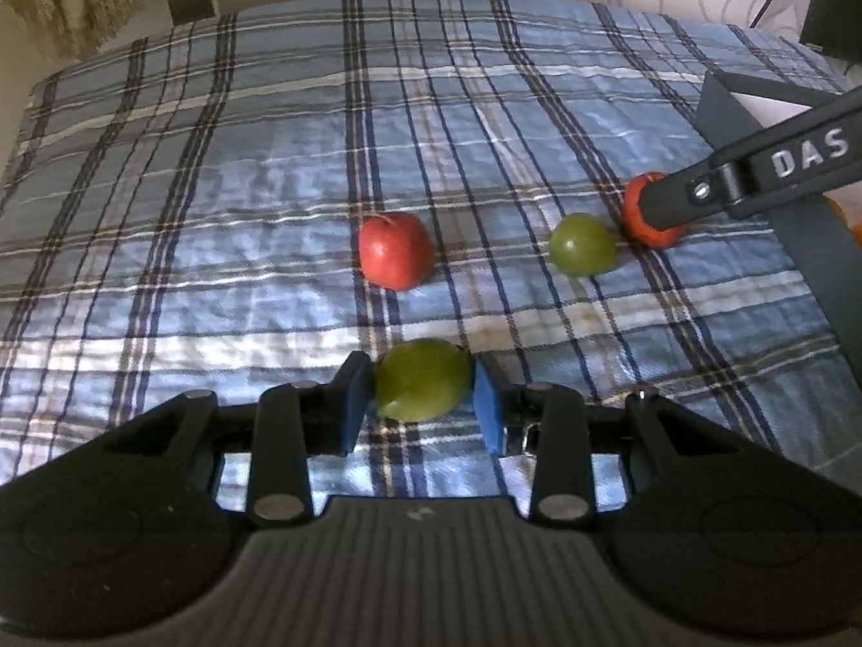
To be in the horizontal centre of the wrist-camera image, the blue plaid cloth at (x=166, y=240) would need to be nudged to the right.
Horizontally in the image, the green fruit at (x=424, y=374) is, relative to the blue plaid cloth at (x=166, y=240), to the right.
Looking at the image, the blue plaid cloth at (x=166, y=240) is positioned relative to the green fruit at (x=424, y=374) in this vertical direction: up.
